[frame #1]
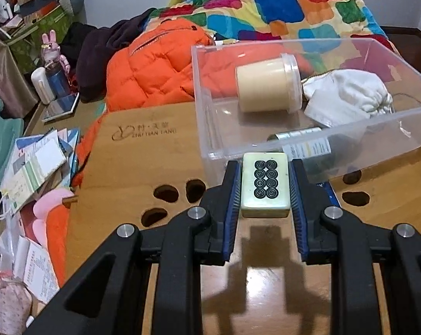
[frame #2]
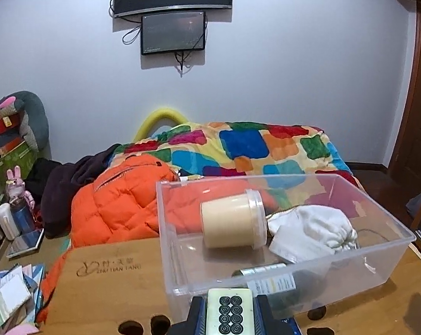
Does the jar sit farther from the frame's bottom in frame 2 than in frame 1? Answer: no
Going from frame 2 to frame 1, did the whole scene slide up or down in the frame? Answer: up
